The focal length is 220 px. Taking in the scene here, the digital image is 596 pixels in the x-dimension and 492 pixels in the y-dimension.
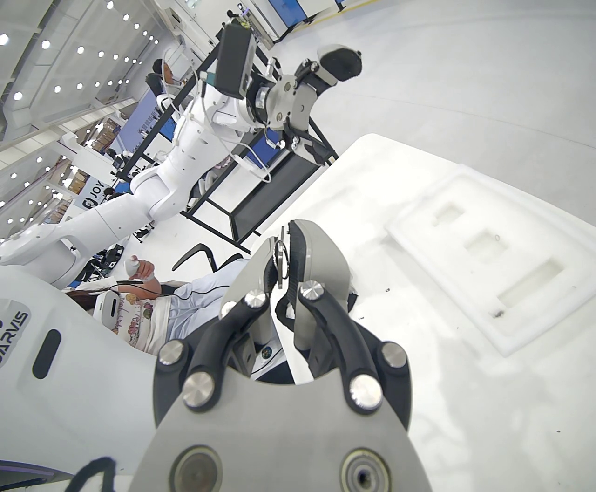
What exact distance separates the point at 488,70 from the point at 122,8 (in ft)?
22.434

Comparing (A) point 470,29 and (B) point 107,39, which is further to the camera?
(B) point 107,39

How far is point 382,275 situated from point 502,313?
213mm

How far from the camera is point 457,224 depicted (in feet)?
1.336

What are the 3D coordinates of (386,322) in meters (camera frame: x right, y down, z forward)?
(0.192, 0.169, 0.436)

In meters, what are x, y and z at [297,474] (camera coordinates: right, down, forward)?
(0.002, 0.048, 0.042)

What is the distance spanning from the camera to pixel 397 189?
0.568 metres

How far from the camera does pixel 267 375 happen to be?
84.6 cm

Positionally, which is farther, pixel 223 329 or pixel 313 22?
pixel 313 22

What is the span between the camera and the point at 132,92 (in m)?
5.902

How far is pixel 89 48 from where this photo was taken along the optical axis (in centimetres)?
424.9

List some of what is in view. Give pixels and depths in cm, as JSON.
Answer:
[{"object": "key", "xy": [280, 256], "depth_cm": 11.8}]

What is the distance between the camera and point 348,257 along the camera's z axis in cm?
56.5

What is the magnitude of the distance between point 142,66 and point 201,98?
7.912m

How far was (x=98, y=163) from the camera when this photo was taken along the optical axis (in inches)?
188.07

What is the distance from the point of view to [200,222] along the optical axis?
124.9 centimetres

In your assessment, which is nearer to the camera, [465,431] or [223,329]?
[223,329]

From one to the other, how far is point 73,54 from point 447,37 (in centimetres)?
646.3
